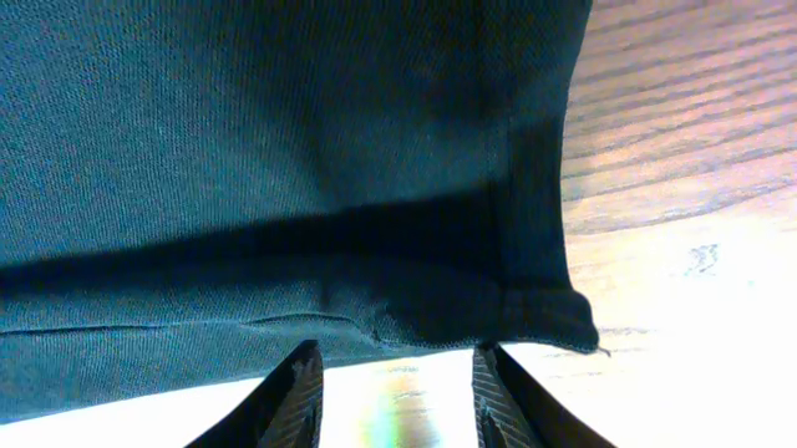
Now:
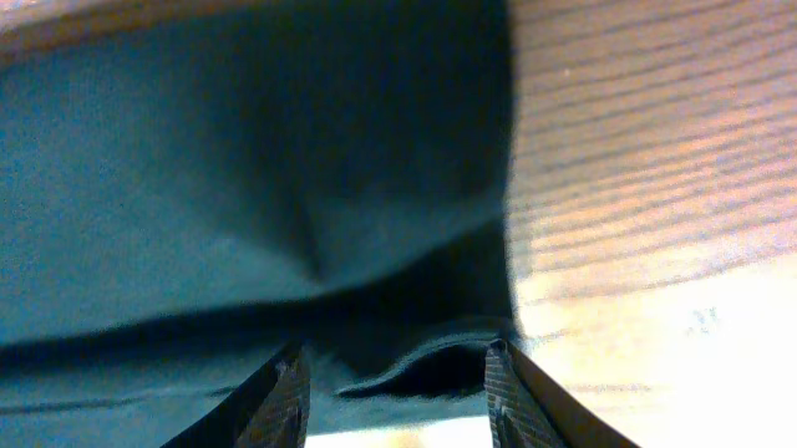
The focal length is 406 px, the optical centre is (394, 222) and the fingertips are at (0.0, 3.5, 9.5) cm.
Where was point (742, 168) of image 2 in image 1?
[758, 90]
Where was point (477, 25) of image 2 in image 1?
out of view
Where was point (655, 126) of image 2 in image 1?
[668, 41]
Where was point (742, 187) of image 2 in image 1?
[756, 112]
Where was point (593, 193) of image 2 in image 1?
[598, 117]
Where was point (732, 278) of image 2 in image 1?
[738, 213]
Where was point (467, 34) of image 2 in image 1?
out of view
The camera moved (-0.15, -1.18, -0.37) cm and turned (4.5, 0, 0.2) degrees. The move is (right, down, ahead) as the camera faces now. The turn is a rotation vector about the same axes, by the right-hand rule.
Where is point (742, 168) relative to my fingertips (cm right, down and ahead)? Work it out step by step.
Match in image 1: (758, 90)
Lens distortion: small
With the camera's turn undone = (758, 90) rotated by (-4.5, 0, -0.2) degrees = (750, 123)
Disparity in y = 123 - 168 = -45 px
Pixels from centre = 123 - 222 = -99 px
Depth = (focal length * move down - pixels from centre * move ahead) / disparity = (406 * (-1.18) - (-99) * (-0.37)) / (-45) = (-479.08 - 36.63) / (-45) = -515.71 / (-45) = 11.5 cm
Right of the camera = (x - centre x) * depth / focal length = (742 - 394) * 11.5 / 406 = 9.9 cm
Down from the camera = (y - centre y) * depth / focal length = (168 - 222) * 11.5 / 406 = -1.5 cm
From the fingertips = (right, down, depth) - fingertips = (9.9, -1.5, 11.5) - (0.0, 3.5, 9.5) = (9.9, -5.0, 2.0) cm
Would closing now pinch that exact spot? no
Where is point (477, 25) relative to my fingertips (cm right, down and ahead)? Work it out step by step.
Match in image 1: out of view, so can't triangulate
Estimated depth ≈ 8.8 cm
Right of the camera = (x - centre x) * depth / focal length = (477 - 394) * 8.8 / 406 = 1.8 cm
Down from the camera = (y - centre y) * depth / focal length = (25 - 222) * 8.8 / 406 = -4.3 cm
From the fingertips = (right, down, depth) - fingertips = (1.8, -4.3, 8.8) - (0.0, 3.5, 9.5) = (1.8, -7.8, -0.7) cm
Would closing now pinch that exact spot? no
